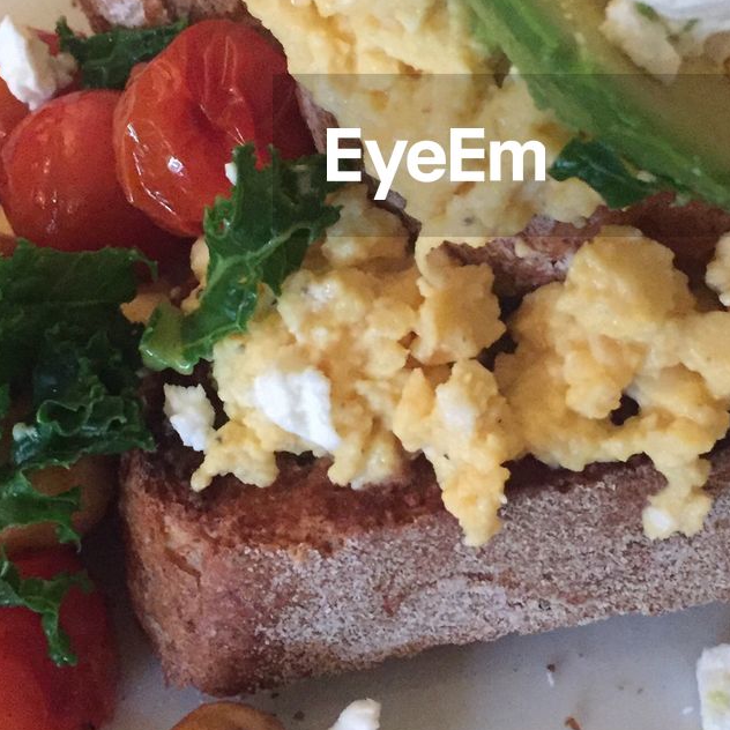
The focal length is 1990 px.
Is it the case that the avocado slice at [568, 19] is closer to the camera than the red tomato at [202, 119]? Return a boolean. true
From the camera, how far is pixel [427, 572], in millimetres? around 301 millimetres
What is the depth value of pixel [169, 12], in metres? around 0.339 metres
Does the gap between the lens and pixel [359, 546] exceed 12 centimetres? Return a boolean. true
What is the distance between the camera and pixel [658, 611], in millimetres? around 317 millimetres
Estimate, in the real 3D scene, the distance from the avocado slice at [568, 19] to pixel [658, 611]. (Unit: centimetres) around 12.5 centimetres
